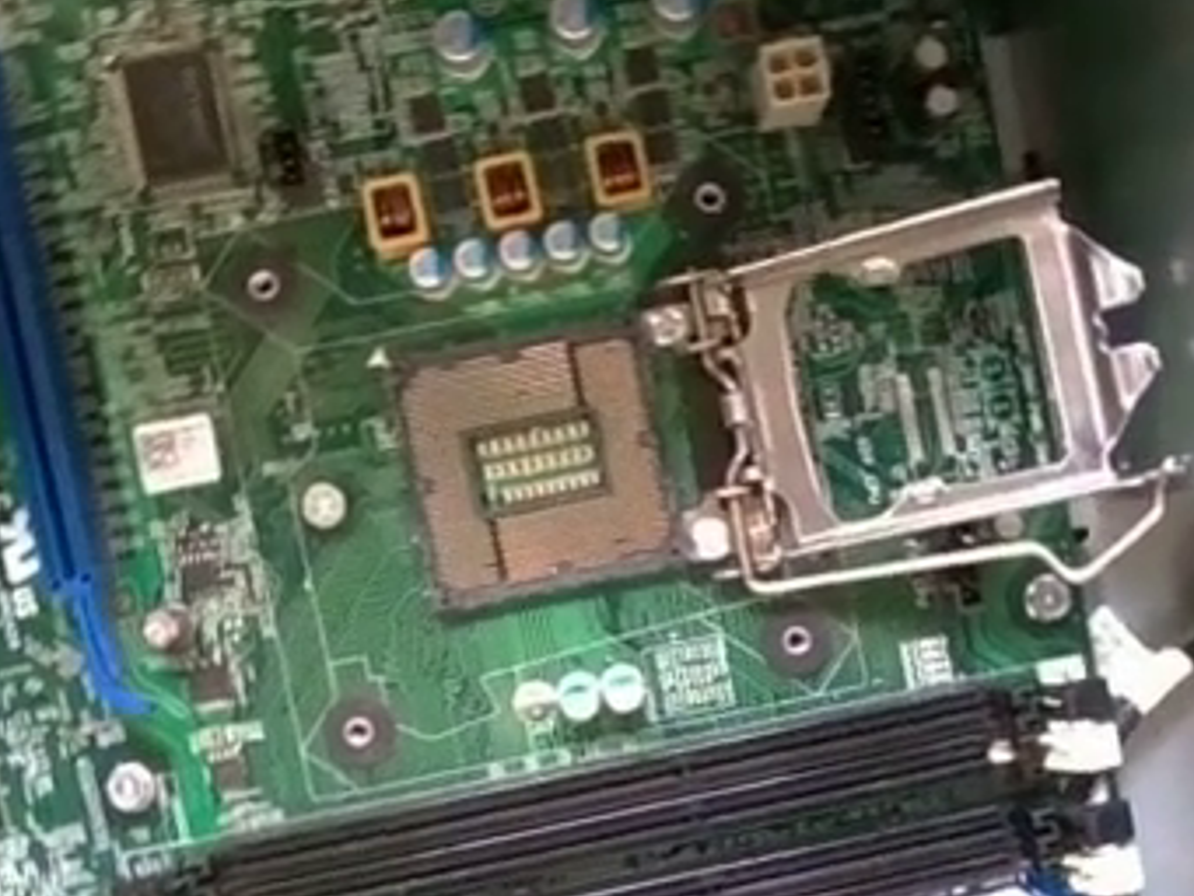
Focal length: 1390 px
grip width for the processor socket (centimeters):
3.9
